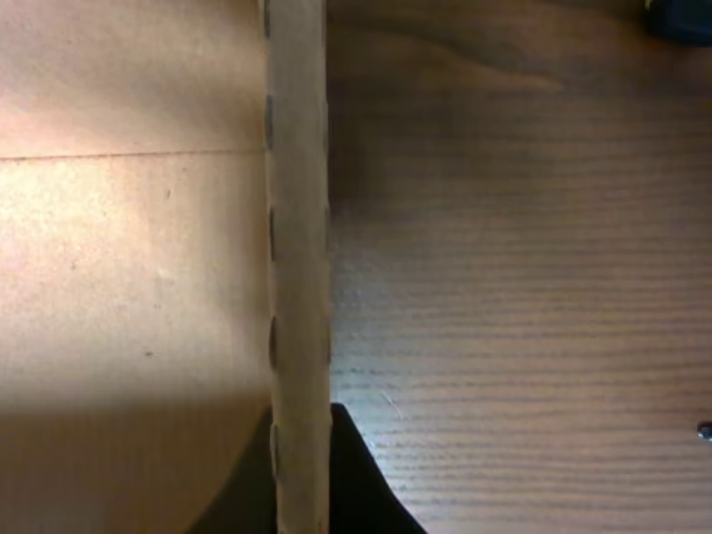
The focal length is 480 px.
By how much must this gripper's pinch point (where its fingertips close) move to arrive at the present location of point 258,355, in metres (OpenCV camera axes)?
(-0.022, -0.007, 0.055)

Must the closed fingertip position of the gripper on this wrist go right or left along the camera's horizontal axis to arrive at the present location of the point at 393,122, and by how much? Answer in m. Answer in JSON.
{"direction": "right", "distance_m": 0.020}

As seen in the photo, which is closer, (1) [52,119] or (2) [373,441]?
(1) [52,119]

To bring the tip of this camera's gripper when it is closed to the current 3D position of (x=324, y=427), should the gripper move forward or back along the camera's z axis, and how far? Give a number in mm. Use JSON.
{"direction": "back", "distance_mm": 18}

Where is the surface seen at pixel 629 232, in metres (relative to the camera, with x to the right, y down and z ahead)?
(0.086, -0.011, 0.160)

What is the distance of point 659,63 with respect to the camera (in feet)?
0.501

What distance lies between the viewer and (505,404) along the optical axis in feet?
0.535

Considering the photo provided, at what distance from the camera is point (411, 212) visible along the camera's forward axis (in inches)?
5.89

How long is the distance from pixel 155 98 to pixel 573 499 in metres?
0.188

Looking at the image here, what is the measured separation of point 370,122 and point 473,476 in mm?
121

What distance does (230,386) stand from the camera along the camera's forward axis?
150mm

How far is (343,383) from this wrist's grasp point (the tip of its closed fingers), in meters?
0.060

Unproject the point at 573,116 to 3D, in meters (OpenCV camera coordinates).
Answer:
(0.066, -0.046, 0.152)

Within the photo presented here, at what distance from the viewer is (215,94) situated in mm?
136

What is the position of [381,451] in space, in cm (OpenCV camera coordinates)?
(0.8, 6.1, 16.0)

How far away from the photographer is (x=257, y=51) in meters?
0.135

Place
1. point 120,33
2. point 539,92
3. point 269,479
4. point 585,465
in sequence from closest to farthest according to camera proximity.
point 269,479, point 120,33, point 539,92, point 585,465

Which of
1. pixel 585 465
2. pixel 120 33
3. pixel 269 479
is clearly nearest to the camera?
pixel 269 479

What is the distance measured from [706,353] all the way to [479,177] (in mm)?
98

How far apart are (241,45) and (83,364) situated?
0.357ft

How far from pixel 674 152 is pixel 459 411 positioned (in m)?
0.106

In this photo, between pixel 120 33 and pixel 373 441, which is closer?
pixel 120 33

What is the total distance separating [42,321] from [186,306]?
0.046 metres

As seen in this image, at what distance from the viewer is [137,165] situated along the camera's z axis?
5.45 inches

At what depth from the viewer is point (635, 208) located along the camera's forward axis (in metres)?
0.159

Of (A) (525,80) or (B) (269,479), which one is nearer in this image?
(B) (269,479)

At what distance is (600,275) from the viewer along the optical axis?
0.526ft
